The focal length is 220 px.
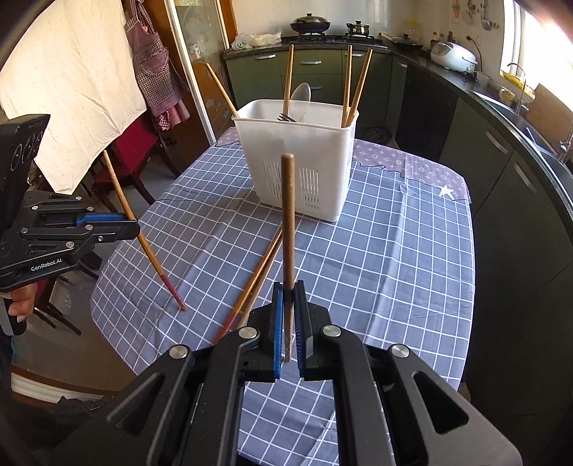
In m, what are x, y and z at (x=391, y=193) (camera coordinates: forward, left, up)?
(0.343, -0.184, 0.075)

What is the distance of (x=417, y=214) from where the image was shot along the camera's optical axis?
0.31m

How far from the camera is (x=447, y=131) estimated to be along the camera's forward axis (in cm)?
75.6

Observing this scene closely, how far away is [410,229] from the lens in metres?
0.30

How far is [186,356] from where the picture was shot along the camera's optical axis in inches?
2.52

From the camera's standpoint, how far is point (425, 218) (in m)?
0.31

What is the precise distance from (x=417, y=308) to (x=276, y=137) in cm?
27.0

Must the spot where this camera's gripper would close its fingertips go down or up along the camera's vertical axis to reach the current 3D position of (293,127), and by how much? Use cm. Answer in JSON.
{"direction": "up", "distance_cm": 14.9}

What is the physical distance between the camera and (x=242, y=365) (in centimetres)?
6.7

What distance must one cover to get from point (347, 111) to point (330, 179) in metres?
0.09

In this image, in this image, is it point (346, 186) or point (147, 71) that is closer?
point (346, 186)

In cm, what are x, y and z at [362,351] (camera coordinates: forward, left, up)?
(6.7, -2.7, -4.0)

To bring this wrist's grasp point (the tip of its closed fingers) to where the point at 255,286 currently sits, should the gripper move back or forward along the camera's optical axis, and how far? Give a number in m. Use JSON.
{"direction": "forward", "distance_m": 0.152}

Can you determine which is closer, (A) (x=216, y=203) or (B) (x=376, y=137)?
(A) (x=216, y=203)

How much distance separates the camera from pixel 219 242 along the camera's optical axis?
327mm

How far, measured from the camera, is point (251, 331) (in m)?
0.08

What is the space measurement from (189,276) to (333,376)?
0.918ft

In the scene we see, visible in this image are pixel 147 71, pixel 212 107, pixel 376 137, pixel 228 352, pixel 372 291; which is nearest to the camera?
pixel 228 352

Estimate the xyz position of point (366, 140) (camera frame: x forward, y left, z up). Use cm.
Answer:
(159.0, -66.4, 77.9)

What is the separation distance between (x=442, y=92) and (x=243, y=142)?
109.5 cm

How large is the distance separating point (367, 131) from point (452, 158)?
105.3cm

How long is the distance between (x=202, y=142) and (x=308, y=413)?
1.52 metres

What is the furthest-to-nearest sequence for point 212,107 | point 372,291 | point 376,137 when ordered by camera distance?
point 376,137, point 212,107, point 372,291

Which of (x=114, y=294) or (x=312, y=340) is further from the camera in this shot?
(x=114, y=294)

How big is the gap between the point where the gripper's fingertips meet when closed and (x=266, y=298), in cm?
14.9

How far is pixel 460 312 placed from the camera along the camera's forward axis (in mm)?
215

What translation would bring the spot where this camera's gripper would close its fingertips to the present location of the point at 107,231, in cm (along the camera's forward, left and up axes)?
(0.7, 14.4, 4.0)
